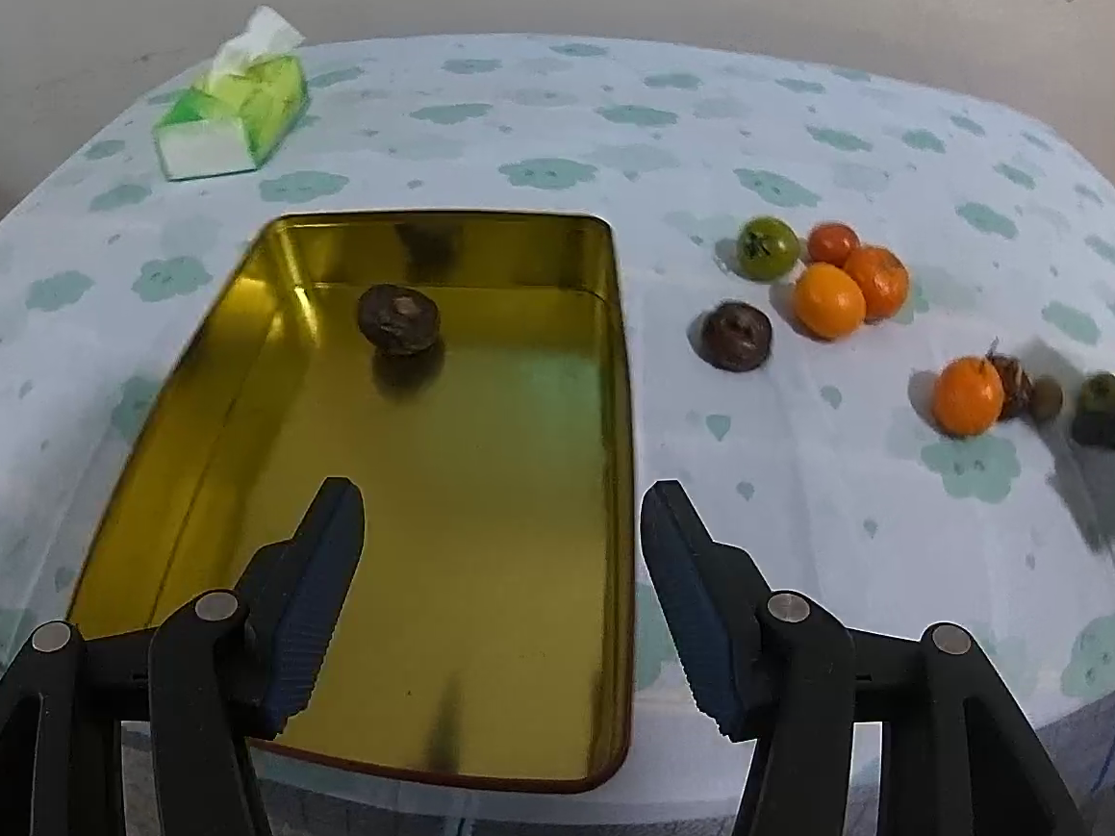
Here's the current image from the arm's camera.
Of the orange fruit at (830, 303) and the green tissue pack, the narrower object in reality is the orange fruit.
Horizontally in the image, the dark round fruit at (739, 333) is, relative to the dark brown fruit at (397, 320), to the right.
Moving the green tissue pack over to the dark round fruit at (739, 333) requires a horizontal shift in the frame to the right.
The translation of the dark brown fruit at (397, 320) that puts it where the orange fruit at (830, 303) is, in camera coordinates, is 8.3 inches to the right, 0.4 inches up and 0.1 inches back.
